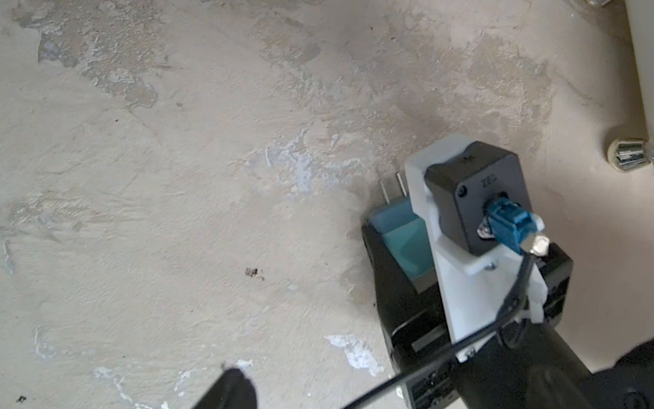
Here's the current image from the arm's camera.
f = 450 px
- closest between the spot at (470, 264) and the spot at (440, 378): the spot at (470, 264)
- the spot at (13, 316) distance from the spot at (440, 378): 23.5 cm
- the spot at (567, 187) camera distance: 31.8 cm
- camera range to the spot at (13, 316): 28.8 cm
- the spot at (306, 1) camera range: 30.3 cm
